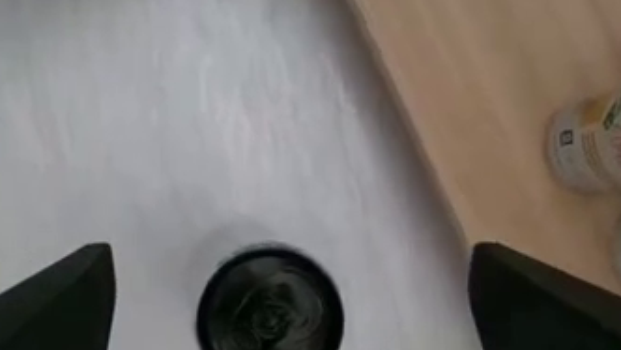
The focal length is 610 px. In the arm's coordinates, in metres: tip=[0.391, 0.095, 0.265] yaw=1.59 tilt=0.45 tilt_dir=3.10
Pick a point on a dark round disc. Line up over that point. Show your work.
Dark round disc: at (270, 319)
Spot straight below the gripper: (258, 256)
Offset right in the picture ≈ 0.005 m
Offset up in the picture ≈ -0.023 m
Picture right, in the arm's axes = (cos(yaw), sin(yaw)) = (cos(1.59), sin(1.59)) = (-0.019, 1.000)
Picture up, in the arm's axes = (-sin(yaw), cos(yaw)) = (-1.000, -0.019)
Move = offset right * picture right + offset up * picture up = 0.005 * (-0.019, 1.000) + (-0.023) * (-1.000, -0.019) = (0.023, 0.005) m
Goal = tip + move = (0.391, 0.095) + (0.023, 0.005) = (0.414, 0.100) m
Length of the move = sqrt(0.023^2 + 0.005^2) = 0.024 m
Lined up to begin with (within 0.02 m)? 0.024 >= 0.02, so no
